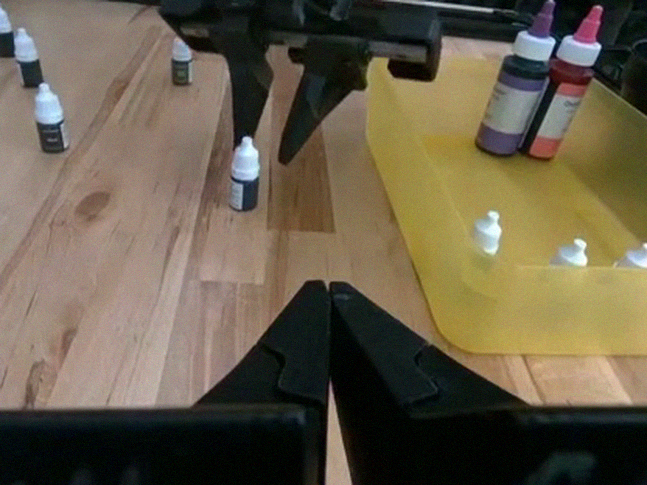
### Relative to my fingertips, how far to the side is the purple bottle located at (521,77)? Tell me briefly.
Around 18.2 cm to the right.

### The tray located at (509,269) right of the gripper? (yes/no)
yes

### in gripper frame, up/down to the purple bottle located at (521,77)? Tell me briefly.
Looks like 1.9 cm up.

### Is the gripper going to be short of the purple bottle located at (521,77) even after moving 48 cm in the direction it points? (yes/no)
no

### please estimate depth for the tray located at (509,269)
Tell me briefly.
The tray located at (509,269) sits about 21.8 cm away.

